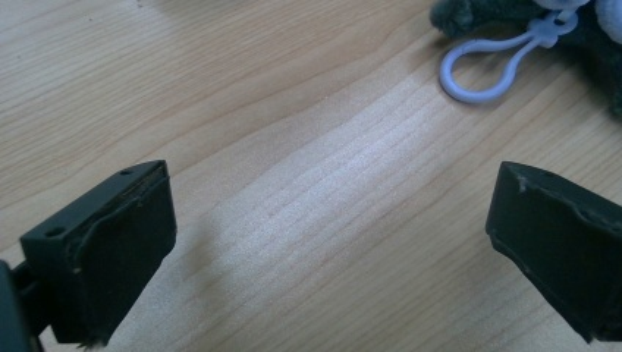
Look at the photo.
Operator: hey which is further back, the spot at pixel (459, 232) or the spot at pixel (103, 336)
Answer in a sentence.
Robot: I think the spot at pixel (459, 232).
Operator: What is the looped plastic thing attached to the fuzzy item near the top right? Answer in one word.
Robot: Clip
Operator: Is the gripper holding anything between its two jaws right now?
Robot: No, it's empty.
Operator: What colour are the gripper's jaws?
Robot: The gripper's jaws are black.
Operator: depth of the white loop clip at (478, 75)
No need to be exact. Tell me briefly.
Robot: Looks like 138 millimetres.
